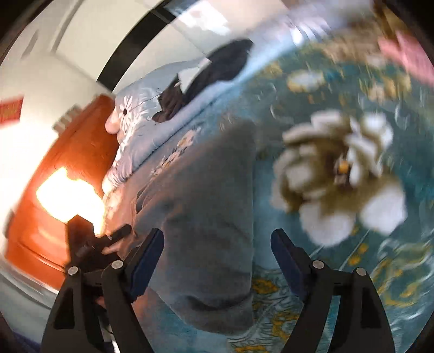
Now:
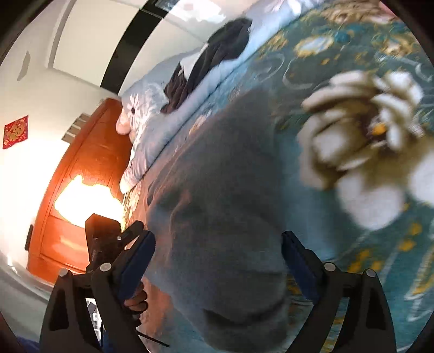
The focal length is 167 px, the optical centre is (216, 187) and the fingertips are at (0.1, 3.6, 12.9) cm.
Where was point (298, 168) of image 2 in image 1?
[271, 193]
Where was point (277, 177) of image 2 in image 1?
[253, 198]
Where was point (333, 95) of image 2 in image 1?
[309, 133]
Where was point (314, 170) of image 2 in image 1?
[284, 196]
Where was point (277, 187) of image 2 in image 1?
[252, 206]
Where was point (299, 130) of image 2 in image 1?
[276, 160]
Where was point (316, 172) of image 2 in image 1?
[285, 197]
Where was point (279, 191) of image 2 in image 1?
[253, 210]
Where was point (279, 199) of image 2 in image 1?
[252, 216]
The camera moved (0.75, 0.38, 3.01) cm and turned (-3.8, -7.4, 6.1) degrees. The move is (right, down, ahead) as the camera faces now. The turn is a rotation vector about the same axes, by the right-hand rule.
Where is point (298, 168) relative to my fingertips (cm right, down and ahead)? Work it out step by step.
In image 1: (271, 193)
Lens distortion: small
Corrected for the turn = (271, 193) rotated by (3.8, 7.4, -6.1) degrees = (296, 175)
Parallax in y = 175 - 168 = 7 px, too small to triangulate
Depth ≈ 13.3 cm
Right of the camera ≈ 7.2 cm
Down from the camera ≈ -1.6 cm
From the fingertips = (right, down, depth) - fingertips = (7.2, -1.6, 13.3) - (0.1, 3.6, 12.9) = (7.1, -5.2, 0.4) cm
Would closing now pinch that exact spot? no
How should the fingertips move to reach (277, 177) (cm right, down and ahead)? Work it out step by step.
In image 1: (253, 198)
Lens distortion: small
Corrected for the turn = (253, 198) rotated by (3.8, 7.4, -6.1) degrees = (277, 182)
Parallax in y = 182 - 177 = 5 px, too small to triangulate
Depth ≈ 13.9 cm
Right of the camera ≈ 5.4 cm
Down from the camera ≈ -0.9 cm
From the fingertips = (right, down, depth) - fingertips = (5.4, -0.9, 13.9) - (0.1, 3.6, 12.9) = (5.3, -4.5, 1.0) cm
Would closing now pinch that exact spot? no
